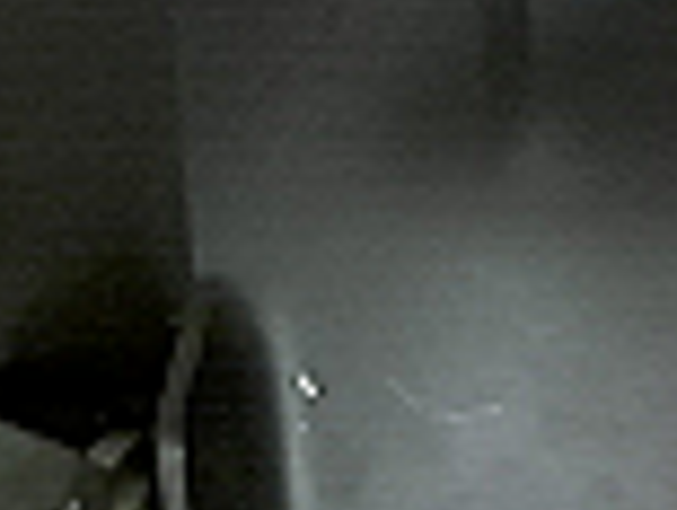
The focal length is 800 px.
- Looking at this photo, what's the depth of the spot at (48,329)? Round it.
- 39 centimetres
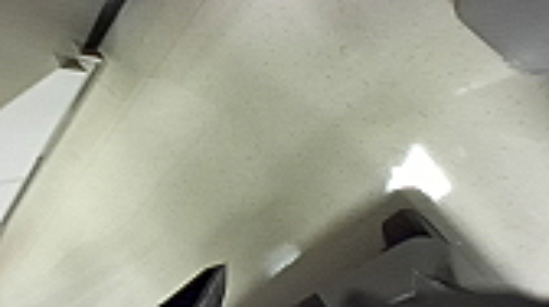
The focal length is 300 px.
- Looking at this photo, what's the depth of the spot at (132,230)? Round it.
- 92 centimetres
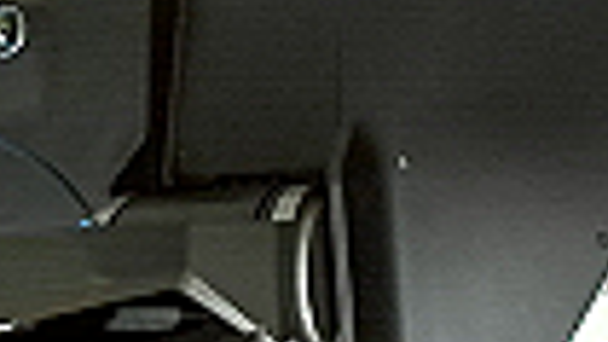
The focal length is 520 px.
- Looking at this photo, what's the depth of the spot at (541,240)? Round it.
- 36 centimetres
